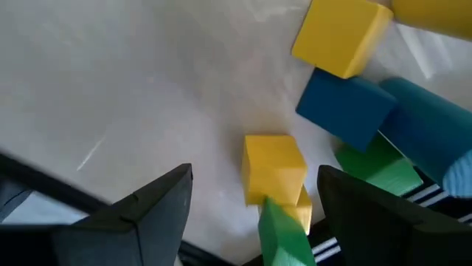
Input: Does reaching the teal cylinder mean moving the hand left or right?
Output: Right.
Input: The blue block located at (345,108): offset from the fingertips, in the hand frame?
Output: Right: 46 millimeters, up: 24 millimeters, forward: 23 millimeters.
Input: Along the gripper's pointing direction, would the small yellow cube lie beyond a 30 millimeters advance?
Output: No.
Input: Which vertical adjustment, up or down in the camera picture, aims the jaws straight at the larger yellow block located at (341,35)?
Output: Up.
Input: If the hand keeps moving straight where it points, how far until the fingertips are level with the larger yellow block located at (341,35)?
Output: Approx. 21 millimeters.
Input: Find the distance between the teal cylinder and the camera.
Output: Approx. 101 millimeters.
Input: Estimate how far the larger yellow block located at (341,35) sits to the left or right of the gripper tips.
Output: Right: 38 millimeters.
